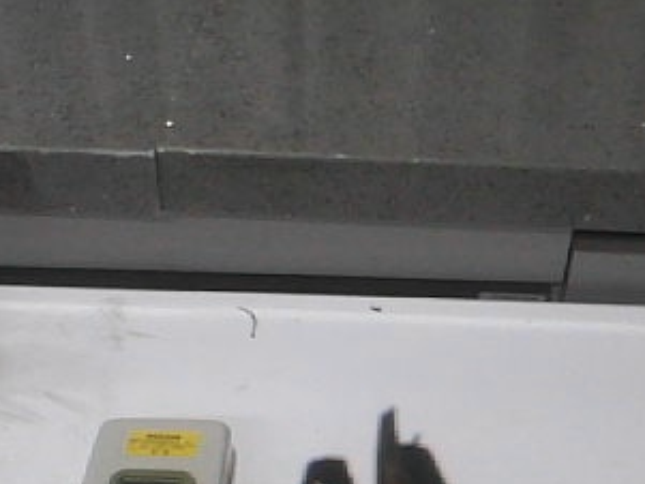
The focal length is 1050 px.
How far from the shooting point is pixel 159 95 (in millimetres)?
598

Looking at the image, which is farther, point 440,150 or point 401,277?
point 401,277

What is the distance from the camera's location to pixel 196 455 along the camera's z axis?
17.01 inches

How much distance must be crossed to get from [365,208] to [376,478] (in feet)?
1.505

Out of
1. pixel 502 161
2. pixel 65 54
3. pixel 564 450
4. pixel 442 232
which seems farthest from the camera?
pixel 65 54

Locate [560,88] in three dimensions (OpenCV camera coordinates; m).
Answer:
(0.138, -0.089, 0.608)

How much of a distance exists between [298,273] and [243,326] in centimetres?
4.9

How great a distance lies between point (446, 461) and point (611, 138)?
197 mm

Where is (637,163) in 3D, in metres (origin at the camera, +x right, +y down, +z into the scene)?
(0.163, -0.040, 0.541)

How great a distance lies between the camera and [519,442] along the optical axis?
50.9 cm

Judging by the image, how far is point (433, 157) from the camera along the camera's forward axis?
0.544 meters

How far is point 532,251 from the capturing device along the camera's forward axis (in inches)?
23.12

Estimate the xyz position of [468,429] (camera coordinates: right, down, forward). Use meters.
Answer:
(0.072, 0.092, 0.516)

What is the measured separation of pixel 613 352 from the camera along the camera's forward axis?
563 mm

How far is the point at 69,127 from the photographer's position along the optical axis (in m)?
0.565

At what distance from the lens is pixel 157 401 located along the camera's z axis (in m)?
0.530

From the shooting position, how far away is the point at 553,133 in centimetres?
56.6

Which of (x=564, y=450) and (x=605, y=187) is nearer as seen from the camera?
(x=564, y=450)

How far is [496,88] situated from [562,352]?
0.157 m

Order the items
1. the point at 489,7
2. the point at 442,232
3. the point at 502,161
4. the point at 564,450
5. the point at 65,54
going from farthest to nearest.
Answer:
the point at 489,7 → the point at 65,54 → the point at 442,232 → the point at 502,161 → the point at 564,450

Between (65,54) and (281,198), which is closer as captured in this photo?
(281,198)

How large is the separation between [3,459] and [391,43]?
1.102 ft

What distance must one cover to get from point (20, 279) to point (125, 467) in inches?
8.84
